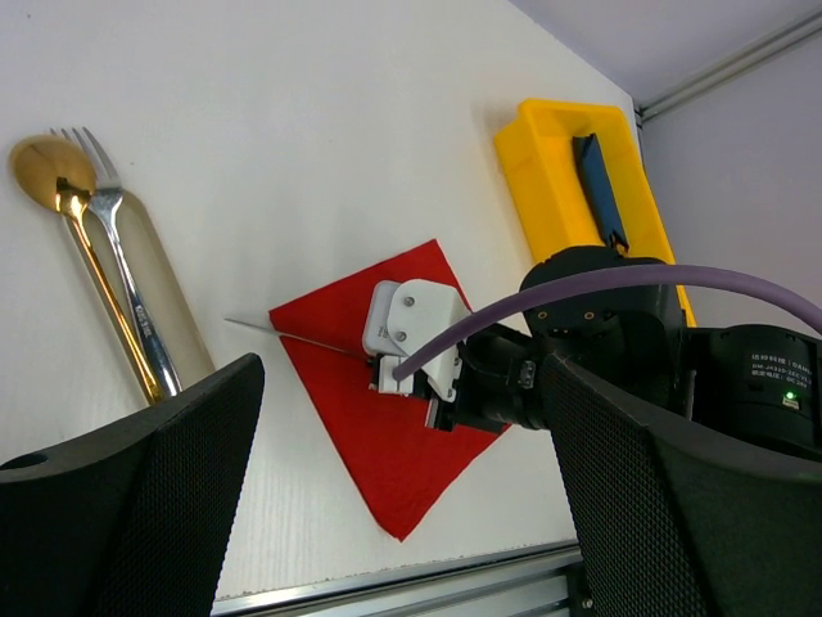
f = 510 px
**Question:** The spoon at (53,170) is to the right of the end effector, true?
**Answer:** No

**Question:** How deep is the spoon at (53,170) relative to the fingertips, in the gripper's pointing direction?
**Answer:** About 7 inches

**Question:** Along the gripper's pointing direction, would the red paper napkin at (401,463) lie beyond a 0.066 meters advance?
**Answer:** Yes

